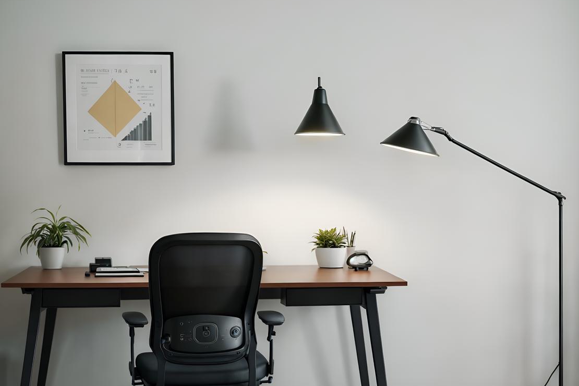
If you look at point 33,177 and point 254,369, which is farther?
point 33,177

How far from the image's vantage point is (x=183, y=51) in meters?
3.13

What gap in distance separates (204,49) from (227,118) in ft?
1.21

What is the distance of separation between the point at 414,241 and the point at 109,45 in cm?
186

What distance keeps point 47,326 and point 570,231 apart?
8.89 feet

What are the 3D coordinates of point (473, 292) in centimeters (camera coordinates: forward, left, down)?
(313, -97, 53)

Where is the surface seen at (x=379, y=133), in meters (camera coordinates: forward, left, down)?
(3.14, -0.47, -0.31)

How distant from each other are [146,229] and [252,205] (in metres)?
0.55

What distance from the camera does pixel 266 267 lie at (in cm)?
298

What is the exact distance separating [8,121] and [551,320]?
2990mm

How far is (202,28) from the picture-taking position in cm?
313

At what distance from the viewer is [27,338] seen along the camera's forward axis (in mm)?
2553

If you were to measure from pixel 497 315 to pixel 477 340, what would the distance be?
17cm

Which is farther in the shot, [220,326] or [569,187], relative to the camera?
[569,187]

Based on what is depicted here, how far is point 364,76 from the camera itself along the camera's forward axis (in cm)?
314

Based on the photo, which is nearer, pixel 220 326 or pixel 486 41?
pixel 220 326

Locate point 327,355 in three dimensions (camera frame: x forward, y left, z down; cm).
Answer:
(311, -20, 85)

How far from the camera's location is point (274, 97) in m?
3.13

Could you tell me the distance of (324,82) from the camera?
314 cm

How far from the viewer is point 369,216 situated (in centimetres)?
313

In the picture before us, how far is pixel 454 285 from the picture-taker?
313 cm
